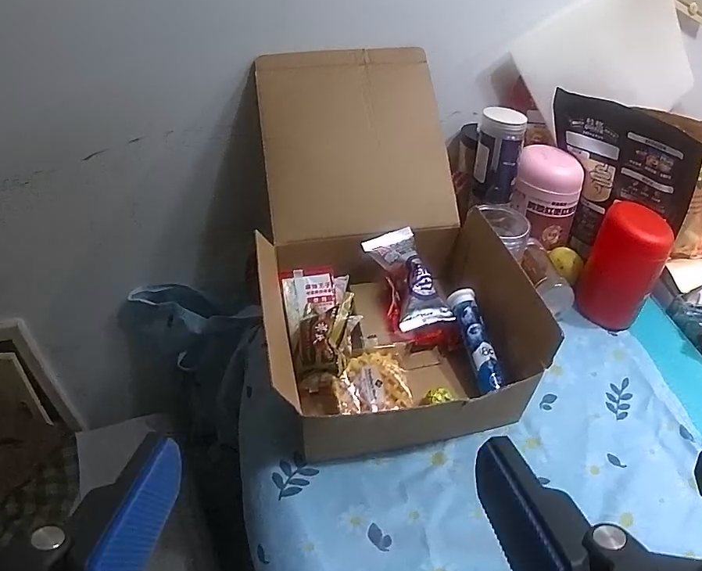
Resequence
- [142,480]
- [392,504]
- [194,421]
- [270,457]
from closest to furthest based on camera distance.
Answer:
1. [142,480]
2. [392,504]
3. [270,457]
4. [194,421]

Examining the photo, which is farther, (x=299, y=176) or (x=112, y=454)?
(x=112, y=454)

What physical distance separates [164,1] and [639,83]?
707 mm

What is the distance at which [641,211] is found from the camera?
1.744 ft

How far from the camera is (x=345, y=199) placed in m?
0.557

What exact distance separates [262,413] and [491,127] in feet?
1.380

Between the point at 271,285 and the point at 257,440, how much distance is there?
0.515 ft

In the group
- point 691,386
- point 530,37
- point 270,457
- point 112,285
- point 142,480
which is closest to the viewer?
point 142,480

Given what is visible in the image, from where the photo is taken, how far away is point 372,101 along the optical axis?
1.871 feet

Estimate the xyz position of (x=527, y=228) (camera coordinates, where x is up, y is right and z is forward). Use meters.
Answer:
(0.071, 0.219, 0.567)

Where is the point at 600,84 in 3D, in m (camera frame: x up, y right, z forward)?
(0.312, 0.386, 0.623)

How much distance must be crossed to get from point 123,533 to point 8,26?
2.141ft

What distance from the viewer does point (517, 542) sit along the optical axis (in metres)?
0.086

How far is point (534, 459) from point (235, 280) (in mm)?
527

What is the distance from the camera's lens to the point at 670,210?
548mm

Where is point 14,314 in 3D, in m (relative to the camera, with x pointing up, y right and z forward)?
(-0.045, -0.592, 0.698)

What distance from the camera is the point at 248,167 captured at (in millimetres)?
650

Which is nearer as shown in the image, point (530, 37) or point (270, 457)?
point (270, 457)

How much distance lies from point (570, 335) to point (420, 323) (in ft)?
0.717

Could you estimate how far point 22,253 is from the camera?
0.637 metres

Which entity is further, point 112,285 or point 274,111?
point 112,285

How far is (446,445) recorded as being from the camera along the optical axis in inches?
17.83

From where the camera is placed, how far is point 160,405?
918 millimetres
